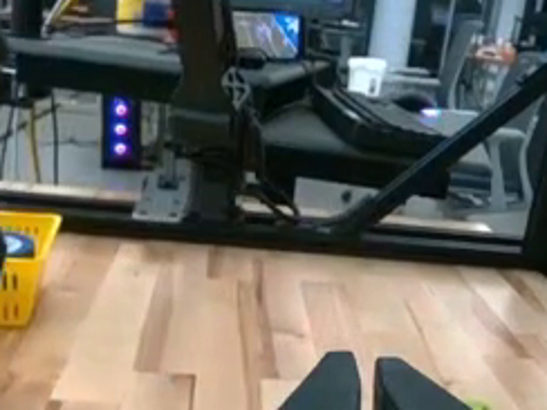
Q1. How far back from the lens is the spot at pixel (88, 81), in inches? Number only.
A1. 45.3

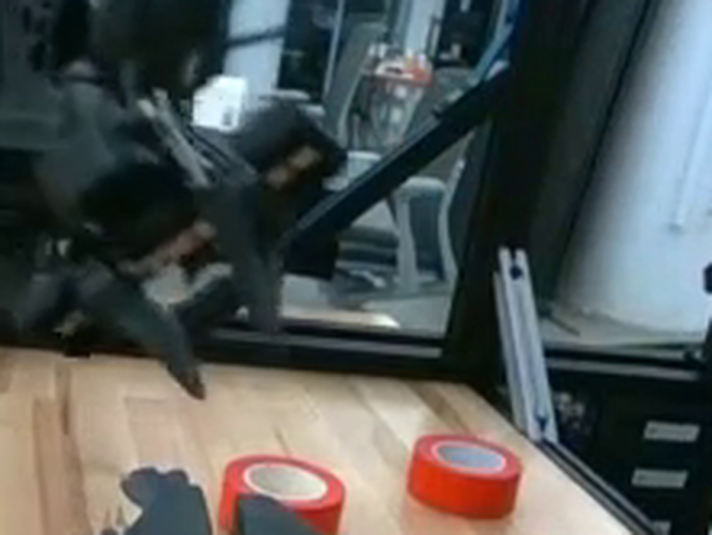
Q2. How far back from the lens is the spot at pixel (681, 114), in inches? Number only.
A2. 158.0

